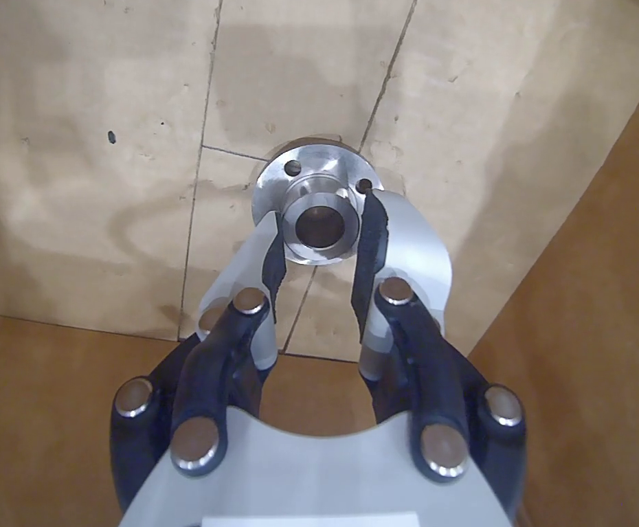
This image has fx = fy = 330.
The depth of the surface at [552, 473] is 16 centimetres.
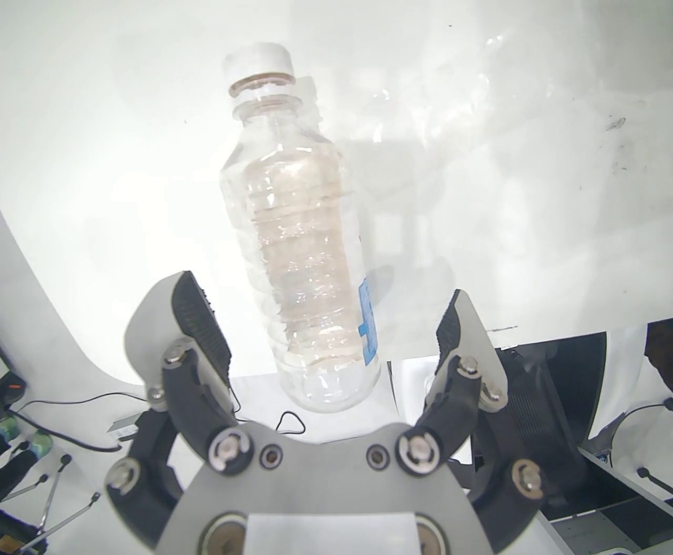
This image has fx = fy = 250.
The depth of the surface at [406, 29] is 12 centimetres.
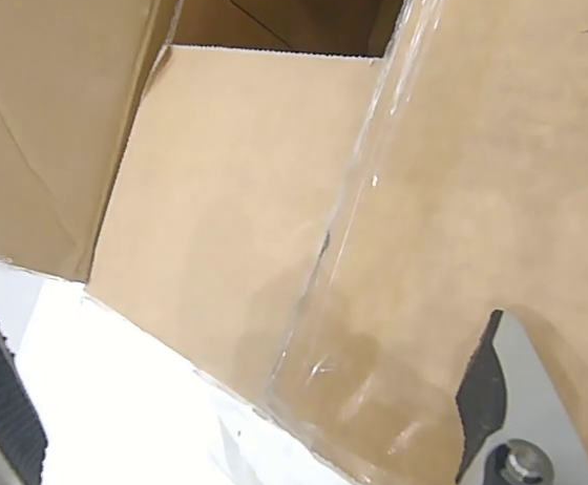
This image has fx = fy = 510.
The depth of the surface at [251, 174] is 18 centimetres.
